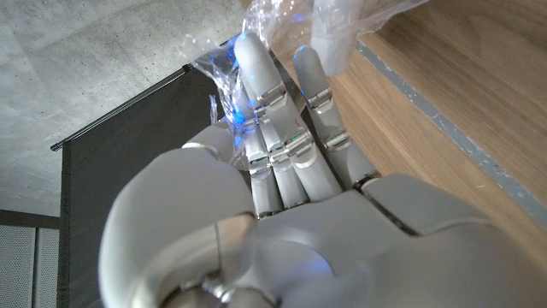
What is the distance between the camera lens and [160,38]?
2.523 feet

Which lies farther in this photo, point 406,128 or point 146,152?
point 146,152

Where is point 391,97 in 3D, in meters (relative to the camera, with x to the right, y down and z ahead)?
(0.203, -0.094, 0.315)

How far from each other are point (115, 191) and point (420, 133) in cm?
81.9

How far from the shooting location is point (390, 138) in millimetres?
358

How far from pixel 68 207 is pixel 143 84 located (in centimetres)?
52.5

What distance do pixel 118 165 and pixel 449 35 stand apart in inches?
34.27

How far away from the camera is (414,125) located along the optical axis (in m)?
0.299

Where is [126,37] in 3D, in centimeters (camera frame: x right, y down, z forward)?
(-53.7, -41.9, 71.3)

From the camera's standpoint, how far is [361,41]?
0.321 metres

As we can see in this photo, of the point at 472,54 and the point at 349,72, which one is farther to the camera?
the point at 349,72

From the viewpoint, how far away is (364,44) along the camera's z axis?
12.56 inches

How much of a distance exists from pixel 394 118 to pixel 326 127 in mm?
284

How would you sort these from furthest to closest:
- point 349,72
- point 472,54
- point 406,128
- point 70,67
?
1. point 70,67
2. point 349,72
3. point 406,128
4. point 472,54

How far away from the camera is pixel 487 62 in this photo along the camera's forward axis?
19.2 centimetres

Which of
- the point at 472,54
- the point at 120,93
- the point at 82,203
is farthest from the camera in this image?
the point at 120,93

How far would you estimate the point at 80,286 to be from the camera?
51.7 centimetres

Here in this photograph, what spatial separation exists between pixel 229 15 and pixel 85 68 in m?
0.594

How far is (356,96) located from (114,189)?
2.489ft

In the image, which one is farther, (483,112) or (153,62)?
(153,62)

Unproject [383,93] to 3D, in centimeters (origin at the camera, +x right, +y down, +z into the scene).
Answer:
(19.7, -10.4, 32.8)

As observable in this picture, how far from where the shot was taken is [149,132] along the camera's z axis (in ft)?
2.306

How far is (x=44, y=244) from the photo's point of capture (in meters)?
1.080
